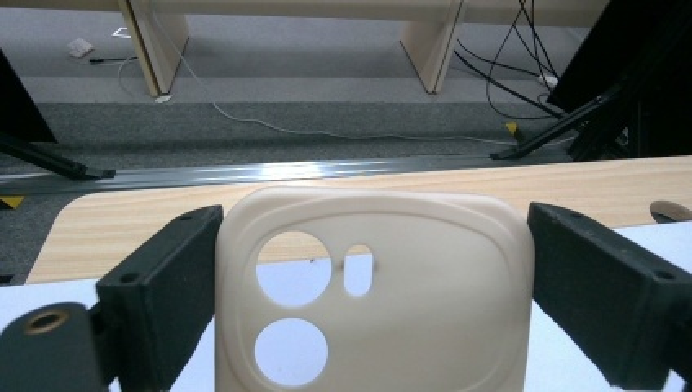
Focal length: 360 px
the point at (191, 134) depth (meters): 1.32
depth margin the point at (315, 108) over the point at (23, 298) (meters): 1.26
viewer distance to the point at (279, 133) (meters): 1.36
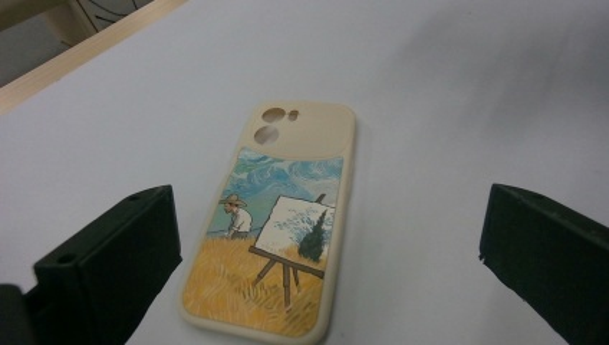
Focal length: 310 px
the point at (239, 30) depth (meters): 0.35
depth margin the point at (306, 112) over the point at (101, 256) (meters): 0.18
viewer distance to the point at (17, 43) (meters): 1.73
